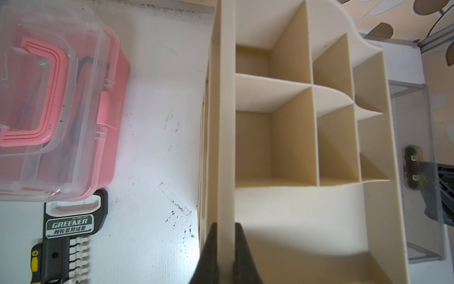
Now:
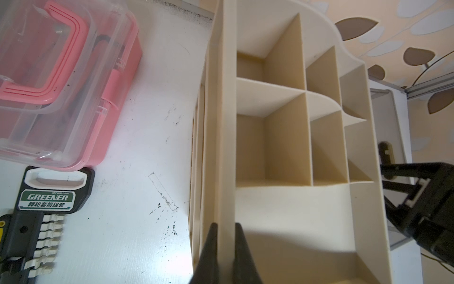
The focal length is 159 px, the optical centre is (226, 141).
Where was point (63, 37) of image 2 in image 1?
[46, 72]
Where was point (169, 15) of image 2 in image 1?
[150, 17]
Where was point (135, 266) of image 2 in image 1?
[161, 271]
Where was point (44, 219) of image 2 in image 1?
[71, 243]
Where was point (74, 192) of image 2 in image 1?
[91, 214]
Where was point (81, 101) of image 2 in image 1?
[78, 132]
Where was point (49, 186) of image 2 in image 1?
[68, 213]
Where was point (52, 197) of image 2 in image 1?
[74, 222]
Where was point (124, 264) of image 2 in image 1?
[150, 271]
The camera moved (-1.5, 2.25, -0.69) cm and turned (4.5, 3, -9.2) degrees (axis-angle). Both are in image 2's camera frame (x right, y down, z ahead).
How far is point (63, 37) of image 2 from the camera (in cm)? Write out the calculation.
In image 1: (46, 72)
Lens distortion: small, but non-square pixels can throw off triangulation
Depth ≈ 20.7 cm
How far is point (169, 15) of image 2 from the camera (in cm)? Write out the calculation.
In image 1: (150, 17)
Lens distortion: small, but non-square pixels can throw off triangulation
Depth ≈ 37.8 cm
